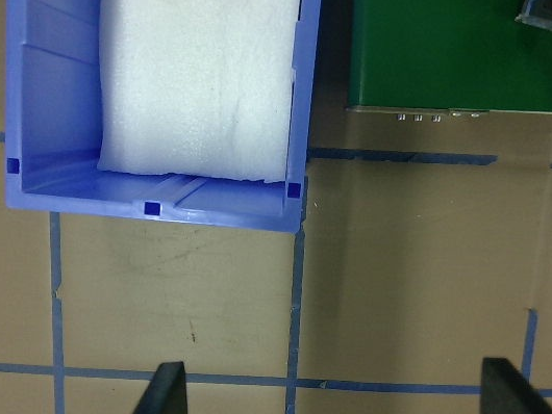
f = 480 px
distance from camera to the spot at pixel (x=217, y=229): 47.5 cm
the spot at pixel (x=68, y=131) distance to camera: 38.6 cm
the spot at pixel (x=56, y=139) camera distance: 37.2 cm
